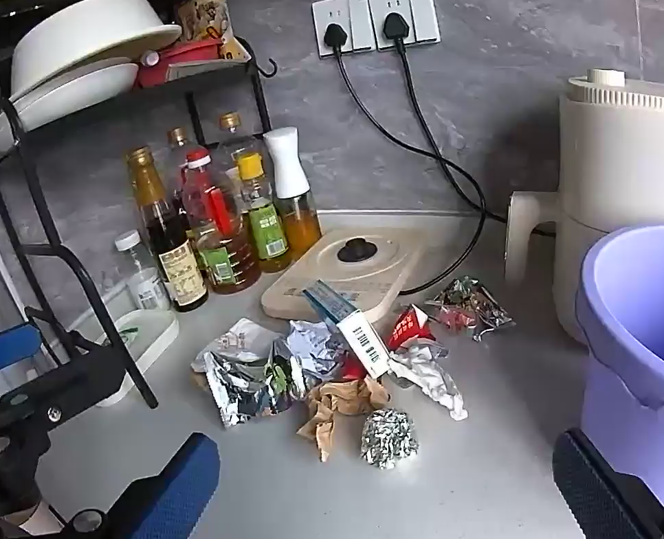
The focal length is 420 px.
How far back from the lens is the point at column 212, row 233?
23.6 inches
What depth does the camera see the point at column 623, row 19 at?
13.9 inches
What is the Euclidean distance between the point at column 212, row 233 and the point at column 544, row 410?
19.2 inches
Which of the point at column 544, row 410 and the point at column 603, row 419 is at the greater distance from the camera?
the point at column 544, row 410
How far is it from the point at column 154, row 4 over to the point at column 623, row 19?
27.1 inches
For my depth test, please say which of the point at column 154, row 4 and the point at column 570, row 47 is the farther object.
the point at column 154, row 4
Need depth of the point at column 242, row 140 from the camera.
25.2 inches
